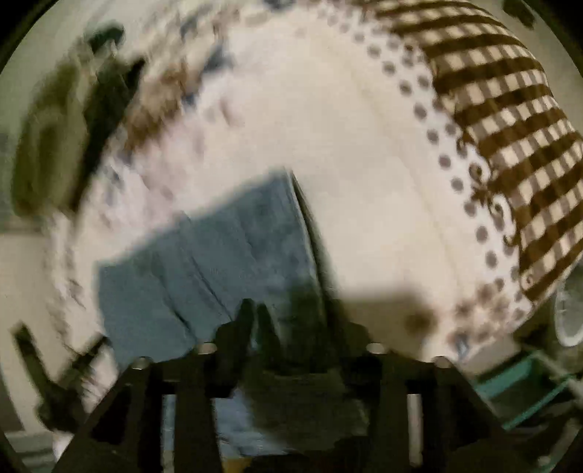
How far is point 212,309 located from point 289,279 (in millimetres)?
88

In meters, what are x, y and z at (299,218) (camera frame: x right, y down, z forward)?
(0.006, -0.014, 0.176)

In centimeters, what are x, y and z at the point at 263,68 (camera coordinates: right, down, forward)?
(-2.8, -17.6, 19.2)

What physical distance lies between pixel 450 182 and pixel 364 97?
0.10 meters

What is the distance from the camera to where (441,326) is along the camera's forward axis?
0.14 meters

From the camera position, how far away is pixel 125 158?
0.28 meters

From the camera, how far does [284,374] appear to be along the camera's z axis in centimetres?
16.9

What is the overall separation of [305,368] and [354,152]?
0.18m

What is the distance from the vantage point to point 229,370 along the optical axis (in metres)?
0.06

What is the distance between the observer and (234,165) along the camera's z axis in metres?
0.20

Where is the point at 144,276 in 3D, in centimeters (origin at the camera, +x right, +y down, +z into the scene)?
(-18.3, 4.7, 24.3)

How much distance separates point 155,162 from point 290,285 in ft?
0.74

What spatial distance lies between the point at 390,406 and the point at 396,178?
15.2cm

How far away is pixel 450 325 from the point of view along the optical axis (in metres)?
0.14

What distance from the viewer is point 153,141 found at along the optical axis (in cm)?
25.1

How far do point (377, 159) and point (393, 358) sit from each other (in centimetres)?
14.2

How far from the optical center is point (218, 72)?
212 millimetres

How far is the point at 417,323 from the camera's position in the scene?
0.497ft
